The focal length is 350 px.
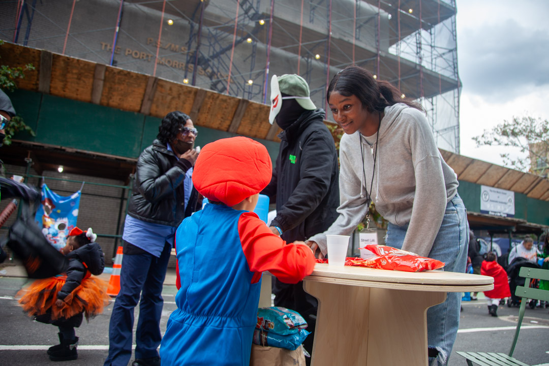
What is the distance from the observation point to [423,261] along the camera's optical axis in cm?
161

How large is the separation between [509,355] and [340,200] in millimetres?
2037

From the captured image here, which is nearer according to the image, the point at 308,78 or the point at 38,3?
the point at 38,3

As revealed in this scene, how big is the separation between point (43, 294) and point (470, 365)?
143 inches

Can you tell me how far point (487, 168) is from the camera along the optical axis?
15188 mm

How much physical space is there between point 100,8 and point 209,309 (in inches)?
620

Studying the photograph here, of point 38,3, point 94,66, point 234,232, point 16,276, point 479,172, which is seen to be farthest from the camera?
point 479,172

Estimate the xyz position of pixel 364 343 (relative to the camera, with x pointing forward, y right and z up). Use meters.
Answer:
(2.06, 0.53, -0.95)

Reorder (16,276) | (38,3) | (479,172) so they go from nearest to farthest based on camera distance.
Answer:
(16,276), (38,3), (479,172)

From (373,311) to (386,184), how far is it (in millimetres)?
771

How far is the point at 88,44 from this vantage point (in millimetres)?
13422

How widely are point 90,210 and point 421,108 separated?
12.2 m

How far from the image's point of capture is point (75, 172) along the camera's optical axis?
1173cm

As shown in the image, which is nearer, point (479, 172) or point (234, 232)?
point (234, 232)

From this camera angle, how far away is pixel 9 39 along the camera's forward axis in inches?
426

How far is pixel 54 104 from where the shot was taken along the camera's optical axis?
345 inches

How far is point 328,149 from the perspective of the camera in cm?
266

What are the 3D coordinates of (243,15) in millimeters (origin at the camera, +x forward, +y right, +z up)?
(15797, -1422, 7616)

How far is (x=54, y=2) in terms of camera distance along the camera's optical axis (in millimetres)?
13156

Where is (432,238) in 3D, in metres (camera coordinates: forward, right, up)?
(1.87, 0.85, -0.30)

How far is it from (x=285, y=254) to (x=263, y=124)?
9428 millimetres

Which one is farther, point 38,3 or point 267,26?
point 267,26

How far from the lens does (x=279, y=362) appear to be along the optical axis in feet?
5.27
